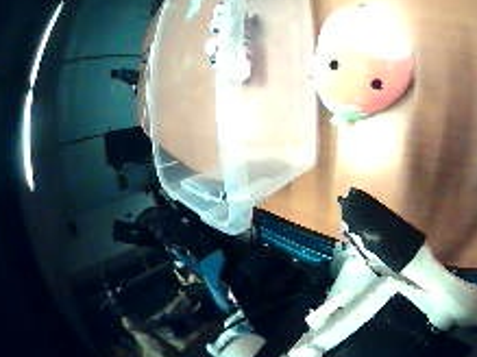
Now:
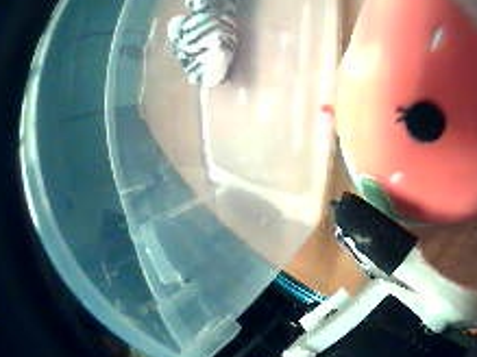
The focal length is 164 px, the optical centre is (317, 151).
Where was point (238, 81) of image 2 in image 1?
[253, 82]
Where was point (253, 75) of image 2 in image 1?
[265, 77]
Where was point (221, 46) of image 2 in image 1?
[245, 58]
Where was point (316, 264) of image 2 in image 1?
[317, 206]
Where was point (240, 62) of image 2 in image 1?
[254, 69]
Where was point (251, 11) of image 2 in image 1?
[258, 34]
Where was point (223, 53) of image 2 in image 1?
[247, 62]
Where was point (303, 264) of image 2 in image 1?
[307, 210]
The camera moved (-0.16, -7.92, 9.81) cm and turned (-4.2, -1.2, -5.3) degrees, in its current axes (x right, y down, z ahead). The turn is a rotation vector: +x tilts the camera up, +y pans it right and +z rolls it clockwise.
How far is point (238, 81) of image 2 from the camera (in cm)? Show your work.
Same point in image 1: (253, 82)
Lens distortion: too large to triangulate
Estimated depth ≈ 19.7 cm
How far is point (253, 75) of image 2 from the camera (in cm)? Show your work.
Same point in image 1: (265, 77)
Lens distortion: too large to triangulate
Estimated depth ≈ 18.3 cm
